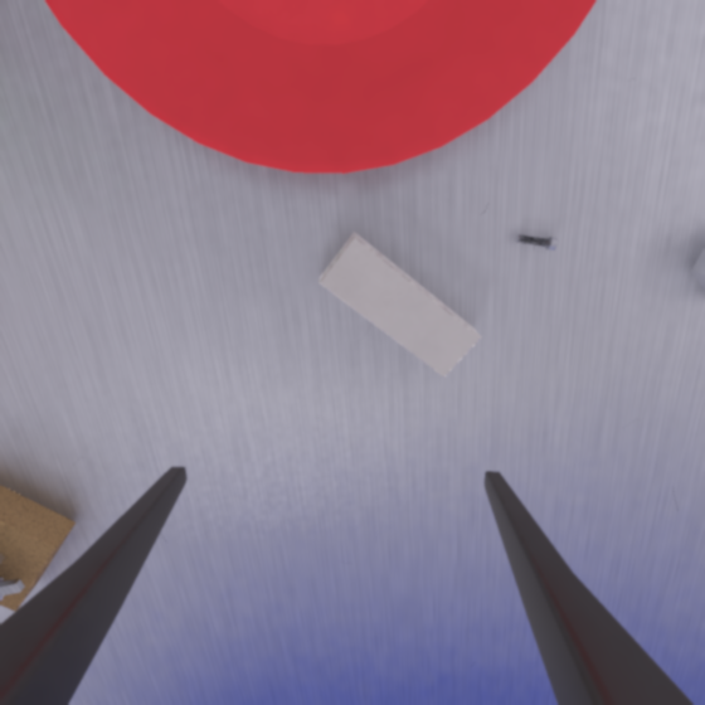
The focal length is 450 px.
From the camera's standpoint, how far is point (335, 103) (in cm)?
18.1

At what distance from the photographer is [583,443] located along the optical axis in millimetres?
255

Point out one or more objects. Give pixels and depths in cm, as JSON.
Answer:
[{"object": "block", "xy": [398, 305], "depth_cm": 21.0}, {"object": "bolt", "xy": [536, 241], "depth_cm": 20.9}]

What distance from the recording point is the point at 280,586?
29.7cm

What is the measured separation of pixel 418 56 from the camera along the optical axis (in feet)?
0.584

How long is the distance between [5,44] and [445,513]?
1.031 feet

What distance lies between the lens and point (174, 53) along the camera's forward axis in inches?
6.82

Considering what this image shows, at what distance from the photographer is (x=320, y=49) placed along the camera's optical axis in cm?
18.1

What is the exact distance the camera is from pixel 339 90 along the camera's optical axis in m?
0.182

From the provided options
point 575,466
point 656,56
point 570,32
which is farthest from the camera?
point 575,466

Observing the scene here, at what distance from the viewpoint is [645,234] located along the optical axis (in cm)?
21.2

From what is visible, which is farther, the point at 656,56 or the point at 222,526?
the point at 222,526

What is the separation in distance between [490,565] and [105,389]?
0.257 metres

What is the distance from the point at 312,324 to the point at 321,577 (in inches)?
6.88

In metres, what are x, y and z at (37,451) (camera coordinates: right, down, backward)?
(-0.182, 0.057, -0.258)

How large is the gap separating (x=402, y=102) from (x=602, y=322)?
14.6 centimetres

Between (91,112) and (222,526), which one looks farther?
(222,526)

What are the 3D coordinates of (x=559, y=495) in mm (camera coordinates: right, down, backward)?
(124, 86, -269)
